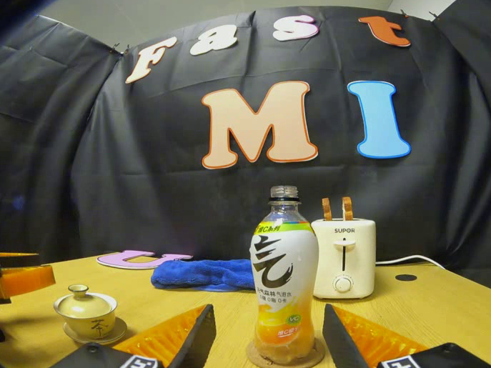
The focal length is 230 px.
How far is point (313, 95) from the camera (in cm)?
66.9
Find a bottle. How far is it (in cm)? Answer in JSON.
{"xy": [283, 283], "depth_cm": 19.5}
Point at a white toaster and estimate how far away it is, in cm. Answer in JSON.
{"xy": [344, 258], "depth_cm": 41.4}
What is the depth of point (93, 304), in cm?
20.8
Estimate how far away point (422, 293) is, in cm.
38.8
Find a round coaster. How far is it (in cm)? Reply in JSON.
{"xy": [285, 363], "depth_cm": 19.9}
